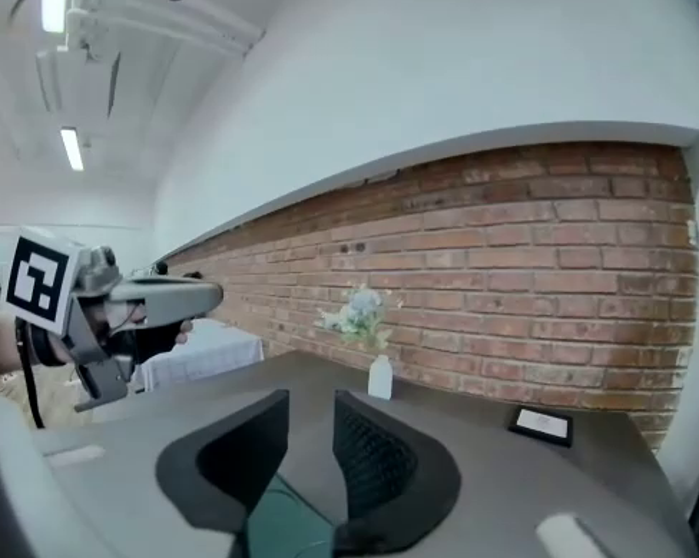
The depth of the surface at 165,106 is 1.64 m.
The surface at 189,129 sits 1.75 m from the camera.
The distance from the camera to the surface at 176,216 comes out to 1.85 m.
From where the picture was taken, the surface at 208,272 is about 1.60 m away.
Measured from the camera, the surface at 257,338 is 1.10 m away.
The distance of the surface at 189,129 from the surface at 208,272 is about 1.76 m.
The distance separating the surface at 394,369 and the surface at 257,338 is roughly 0.78 m.
